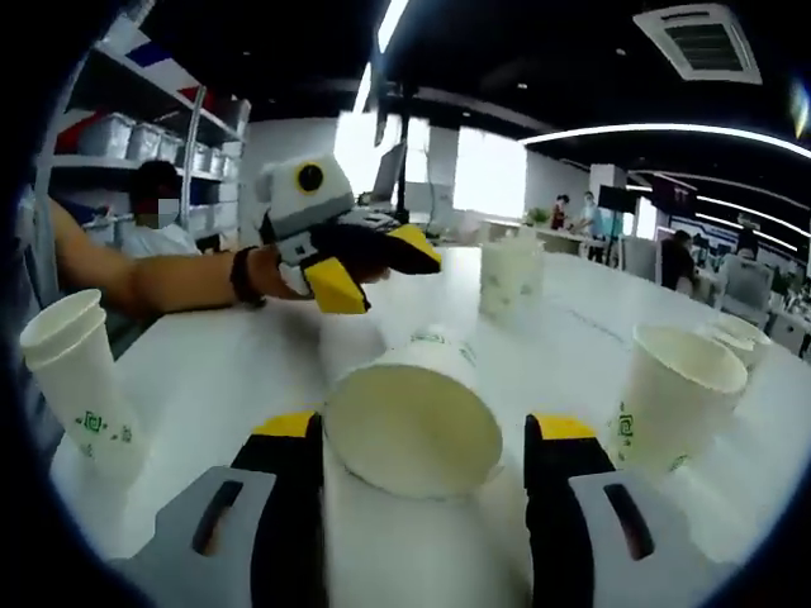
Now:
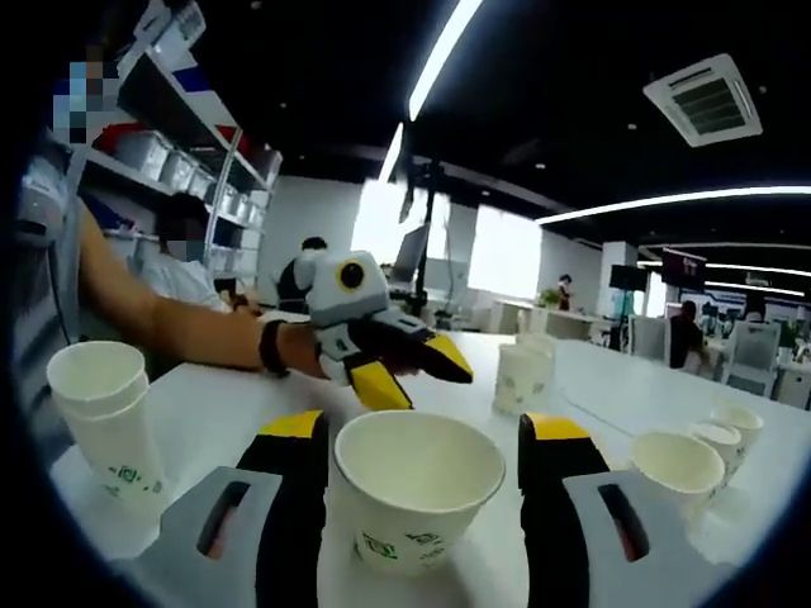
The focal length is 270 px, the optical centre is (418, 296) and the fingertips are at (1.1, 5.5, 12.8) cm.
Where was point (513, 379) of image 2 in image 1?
[498, 277]
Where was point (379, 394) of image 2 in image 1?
[334, 292]
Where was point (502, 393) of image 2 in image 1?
[487, 294]
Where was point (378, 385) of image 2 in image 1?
[333, 283]
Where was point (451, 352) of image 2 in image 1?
[417, 241]
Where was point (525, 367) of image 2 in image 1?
[509, 266]
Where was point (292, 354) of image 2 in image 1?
[263, 278]
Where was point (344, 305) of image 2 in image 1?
[304, 211]
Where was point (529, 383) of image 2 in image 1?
[515, 284]
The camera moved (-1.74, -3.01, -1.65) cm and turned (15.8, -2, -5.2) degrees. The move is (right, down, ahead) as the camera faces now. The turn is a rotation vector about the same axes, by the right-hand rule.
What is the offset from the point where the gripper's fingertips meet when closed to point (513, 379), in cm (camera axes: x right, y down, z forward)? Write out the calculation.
In image 1: (498, 277)
Lens distortion: too large to triangulate
Depth by eye ≈ 31.0 cm
Right of the camera ≈ 11.9 cm
Down from the camera ≈ 10.4 cm
Offset = (right, down, depth) - fingertips = (11.9, 10.4, 31.0) - (1.1, 5.5, 12.8) = (10.8, 4.9, 18.2) cm
Would closing now pinch that exact spot? no
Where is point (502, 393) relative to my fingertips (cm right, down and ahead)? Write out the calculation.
In image 1: (487, 294)
Lens distortion: too large to triangulate
Depth by eye ≈ 31.6 cm
Right of the camera ≈ 10.7 cm
Down from the camera ≈ 12.4 cm
Offset = (right, down, depth) - fingertips = (10.7, 12.4, 31.6) - (1.1, 5.5, 12.8) = (9.6, 6.9, 18.8) cm
Would closing now pinch that exact spot? no
